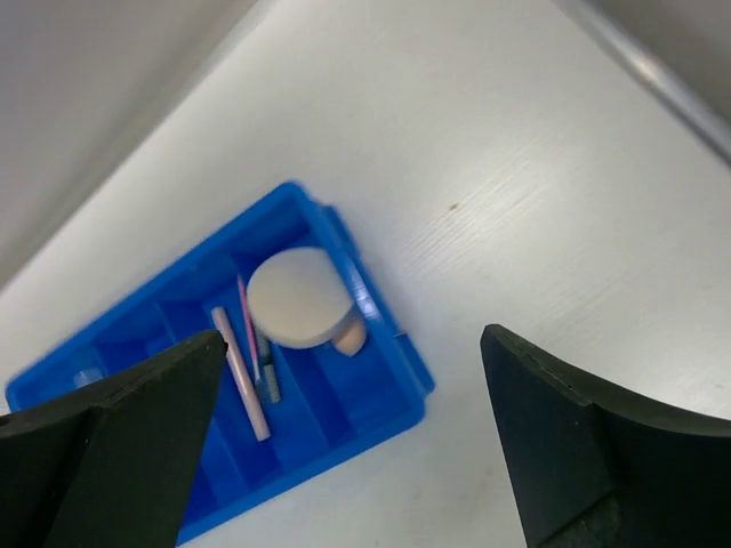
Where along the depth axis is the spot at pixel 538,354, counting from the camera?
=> 111mm
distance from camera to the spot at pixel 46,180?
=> 443mm
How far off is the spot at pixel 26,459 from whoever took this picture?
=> 64mm
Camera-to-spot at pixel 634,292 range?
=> 342mm
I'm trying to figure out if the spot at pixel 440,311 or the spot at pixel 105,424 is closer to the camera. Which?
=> the spot at pixel 105,424
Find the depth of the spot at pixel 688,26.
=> 324mm
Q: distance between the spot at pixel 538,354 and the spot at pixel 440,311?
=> 272mm
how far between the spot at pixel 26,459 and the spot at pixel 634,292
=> 376mm
